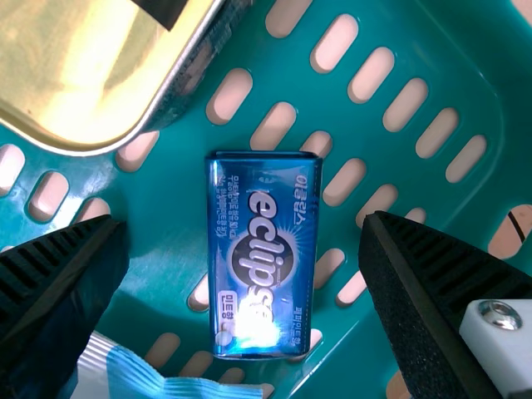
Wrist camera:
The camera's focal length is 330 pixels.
<question>Of the teal basket and the gold tin, which one is farther from the camera?</question>
<answer>The teal basket, by depth.</answer>
<question>Can I get the width of the blue box (mm)?</question>
<answer>Best guess: 37 millimetres.</answer>
